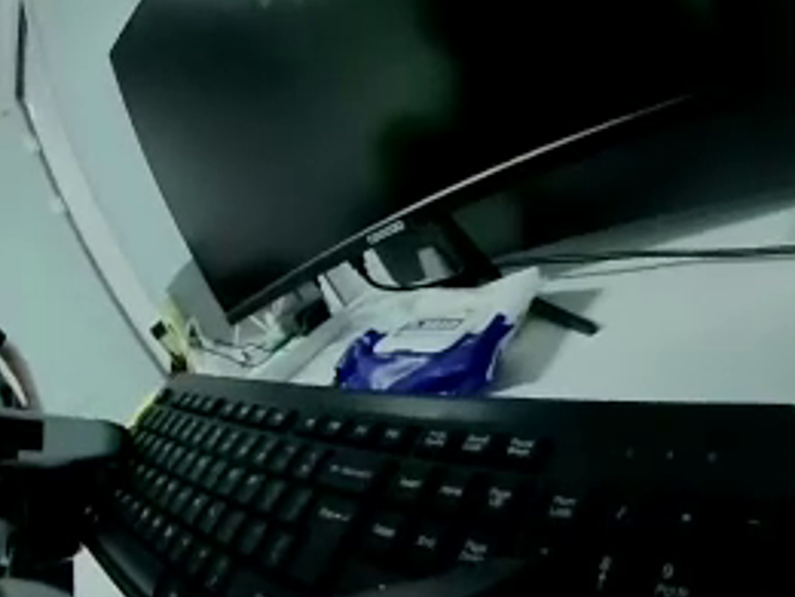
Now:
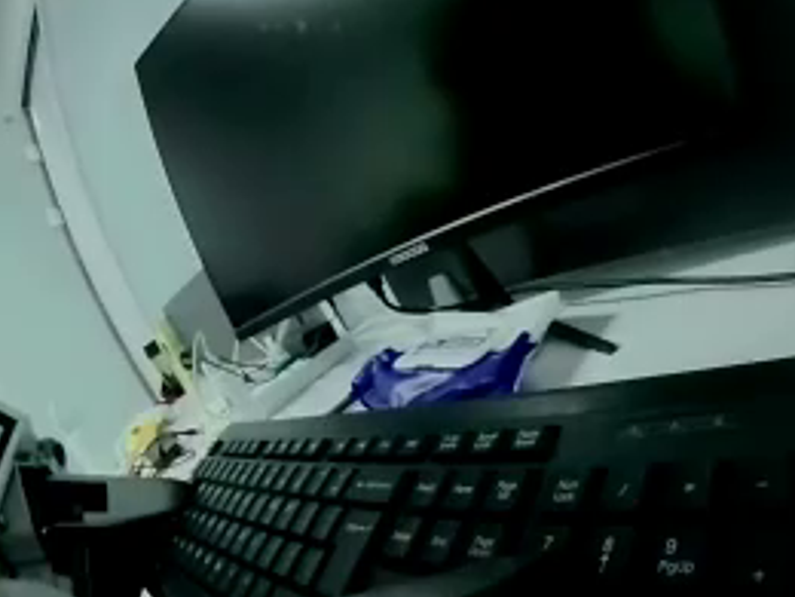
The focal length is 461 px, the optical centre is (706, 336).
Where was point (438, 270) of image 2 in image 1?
[427, 244]
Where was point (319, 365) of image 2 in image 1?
[312, 345]
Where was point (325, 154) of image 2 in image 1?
[299, 133]
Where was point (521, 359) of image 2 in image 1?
[496, 342]
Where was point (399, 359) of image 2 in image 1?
[379, 342]
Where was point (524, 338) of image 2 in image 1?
[499, 320]
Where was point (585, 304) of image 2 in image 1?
[571, 277]
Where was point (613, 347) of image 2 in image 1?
[593, 328]
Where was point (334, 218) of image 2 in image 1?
[312, 198]
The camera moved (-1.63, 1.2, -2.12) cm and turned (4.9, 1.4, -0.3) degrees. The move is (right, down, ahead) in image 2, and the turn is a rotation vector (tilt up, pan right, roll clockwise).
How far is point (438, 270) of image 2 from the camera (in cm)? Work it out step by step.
Same point in image 1: (427, 244)
Lens distortion: too large to triangulate
Estimated depth ≈ 54.3 cm
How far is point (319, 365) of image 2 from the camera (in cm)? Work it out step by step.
Same point in image 1: (312, 345)
Lens distortion: too large to triangulate
Estimated depth ≈ 53.2 cm
